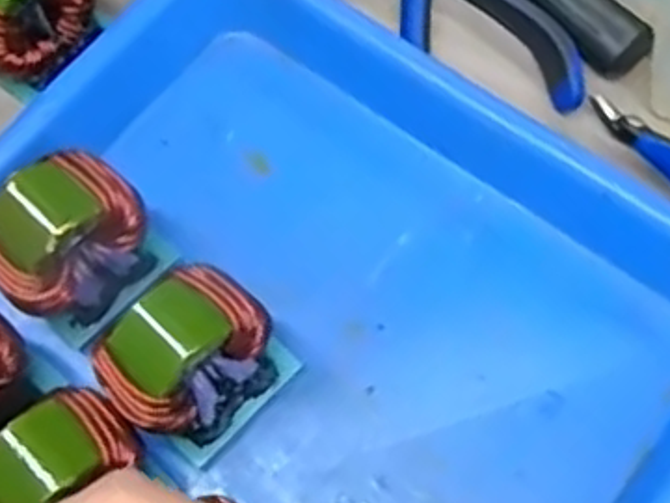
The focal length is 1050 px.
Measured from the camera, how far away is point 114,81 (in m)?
0.38

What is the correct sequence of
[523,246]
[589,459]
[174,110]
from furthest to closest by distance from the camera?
[174,110] → [523,246] → [589,459]

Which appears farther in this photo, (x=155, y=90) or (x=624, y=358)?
(x=155, y=90)

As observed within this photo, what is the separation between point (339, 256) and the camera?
366 millimetres

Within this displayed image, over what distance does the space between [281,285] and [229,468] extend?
65 millimetres

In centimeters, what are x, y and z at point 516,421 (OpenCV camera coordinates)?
(5.7, 5.4, 32.9)

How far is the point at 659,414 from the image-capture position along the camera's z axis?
1.048ft

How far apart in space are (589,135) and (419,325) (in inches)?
3.68

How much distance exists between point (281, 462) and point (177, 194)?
0.10 m

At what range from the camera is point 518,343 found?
338 millimetres

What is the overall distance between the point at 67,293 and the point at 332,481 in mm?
102

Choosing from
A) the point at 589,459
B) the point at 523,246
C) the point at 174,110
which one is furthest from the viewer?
the point at 174,110

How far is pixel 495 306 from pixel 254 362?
81mm

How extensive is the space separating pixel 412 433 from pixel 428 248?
0.06 m

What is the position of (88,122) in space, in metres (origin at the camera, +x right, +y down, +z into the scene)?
(-0.085, -0.045, 0.374)

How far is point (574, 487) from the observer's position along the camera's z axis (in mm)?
316

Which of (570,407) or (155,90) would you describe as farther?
(155,90)

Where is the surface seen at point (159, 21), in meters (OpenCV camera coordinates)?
(-0.062, -0.081, 0.377)

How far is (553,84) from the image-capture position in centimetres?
37.1

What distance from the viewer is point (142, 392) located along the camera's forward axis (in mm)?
305

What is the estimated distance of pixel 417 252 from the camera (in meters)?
0.36

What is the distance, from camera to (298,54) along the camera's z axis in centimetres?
38.4

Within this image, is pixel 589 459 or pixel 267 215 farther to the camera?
pixel 267 215
